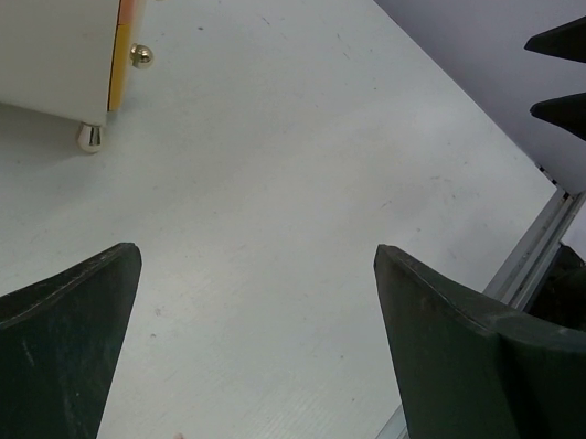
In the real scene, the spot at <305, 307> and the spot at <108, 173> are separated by 225 mm, point to point.
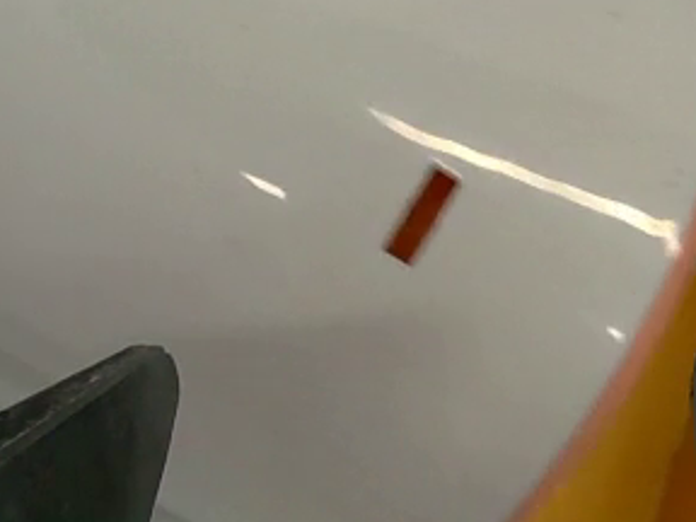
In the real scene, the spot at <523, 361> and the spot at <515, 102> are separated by 59 mm, point to point.
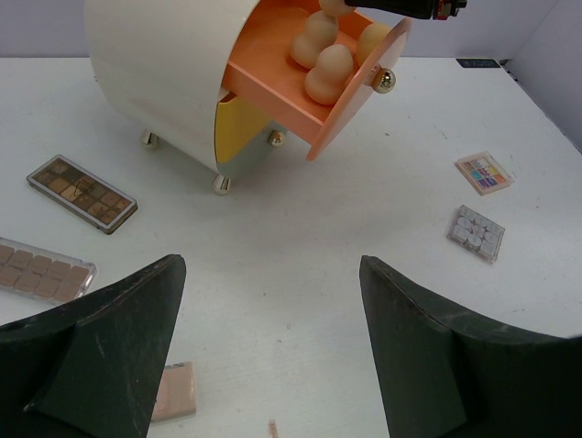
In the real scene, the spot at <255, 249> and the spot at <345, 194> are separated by 163 mm, point to point.
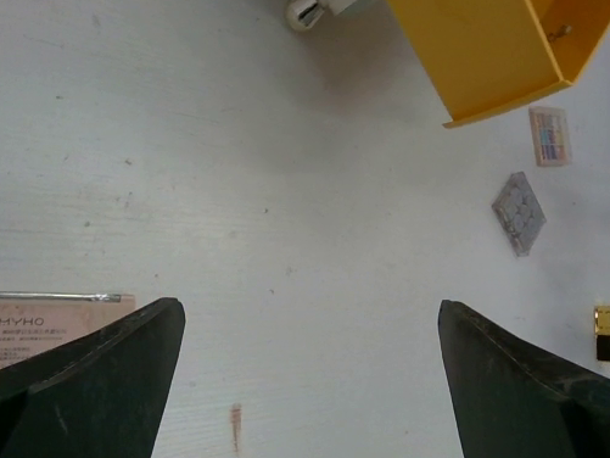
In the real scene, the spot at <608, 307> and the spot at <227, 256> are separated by 546 mm, point to point.
